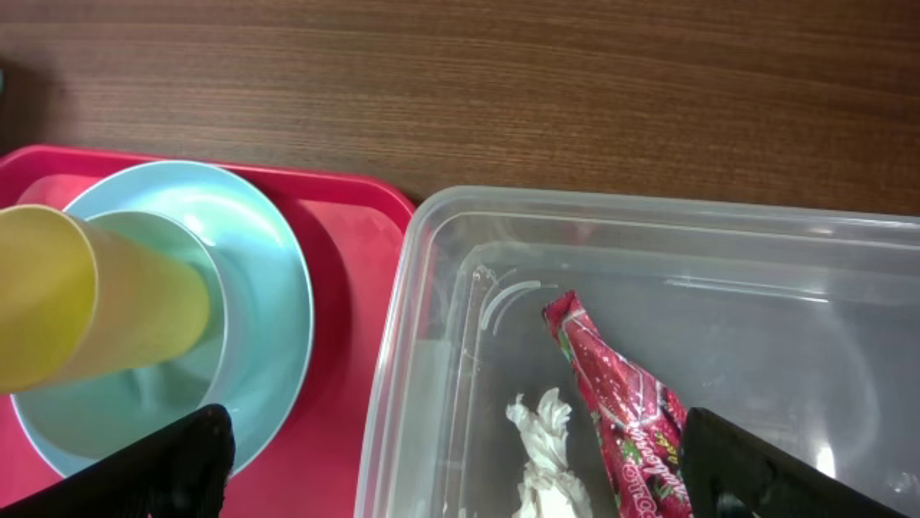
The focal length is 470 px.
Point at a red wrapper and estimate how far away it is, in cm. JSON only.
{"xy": [637, 409], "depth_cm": 21.3}
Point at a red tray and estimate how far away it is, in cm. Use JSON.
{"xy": [347, 210], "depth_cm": 26.6}
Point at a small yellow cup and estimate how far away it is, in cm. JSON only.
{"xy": [104, 302], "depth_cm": 18.0}
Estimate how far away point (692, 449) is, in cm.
9.1
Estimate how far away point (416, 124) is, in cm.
27.3
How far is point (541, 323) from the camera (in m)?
0.24
